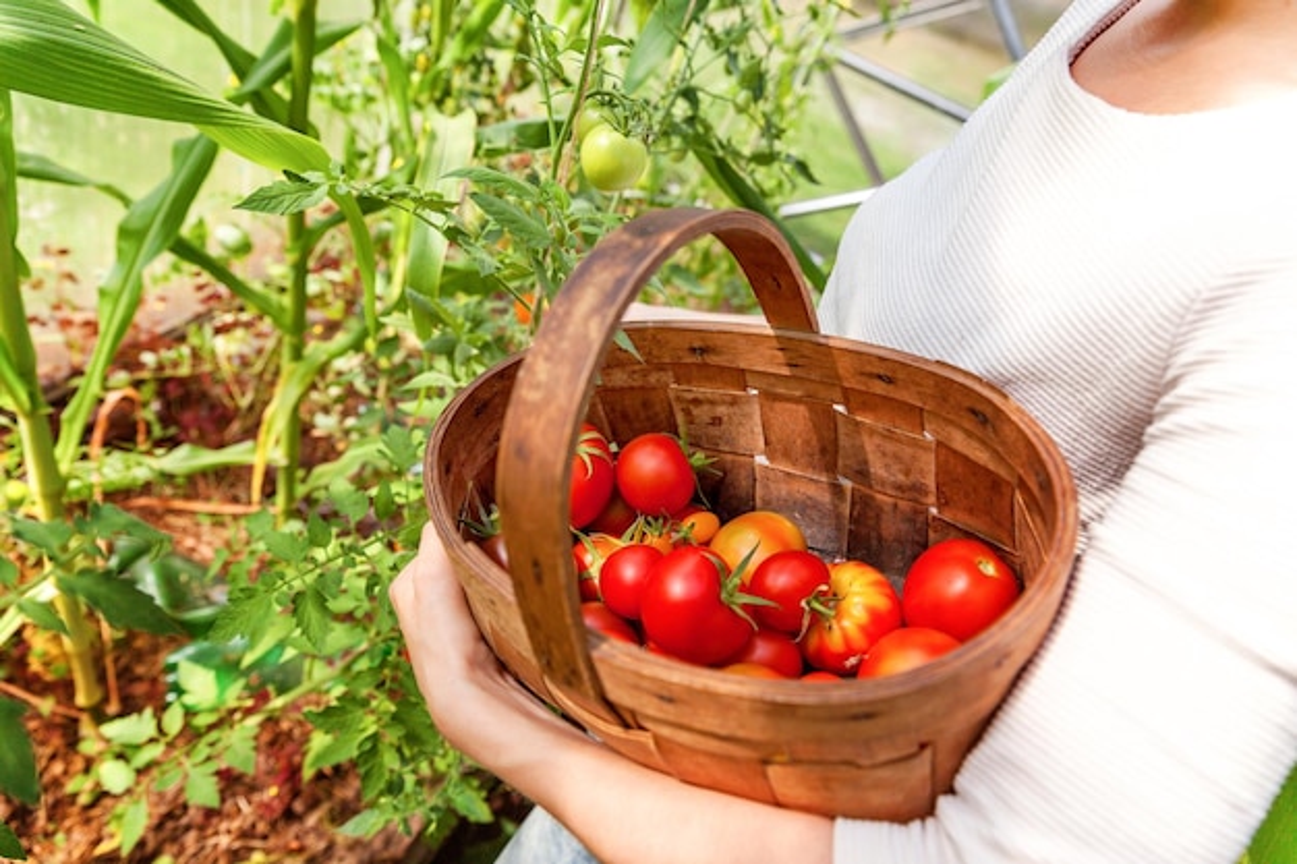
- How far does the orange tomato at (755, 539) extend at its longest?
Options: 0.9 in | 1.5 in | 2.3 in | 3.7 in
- 2.3 in
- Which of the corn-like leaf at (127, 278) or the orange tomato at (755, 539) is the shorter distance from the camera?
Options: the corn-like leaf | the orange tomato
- the orange tomato
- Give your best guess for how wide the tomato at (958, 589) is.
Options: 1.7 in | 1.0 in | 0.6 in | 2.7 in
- 2.7 in
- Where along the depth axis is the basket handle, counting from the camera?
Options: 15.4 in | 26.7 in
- 26.7 in
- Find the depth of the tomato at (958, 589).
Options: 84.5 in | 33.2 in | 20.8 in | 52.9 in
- 33.2 in
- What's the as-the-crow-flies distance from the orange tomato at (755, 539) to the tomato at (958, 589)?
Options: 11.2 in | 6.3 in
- 6.3 in
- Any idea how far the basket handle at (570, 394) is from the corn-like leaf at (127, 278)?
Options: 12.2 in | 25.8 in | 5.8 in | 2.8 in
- 25.8 in
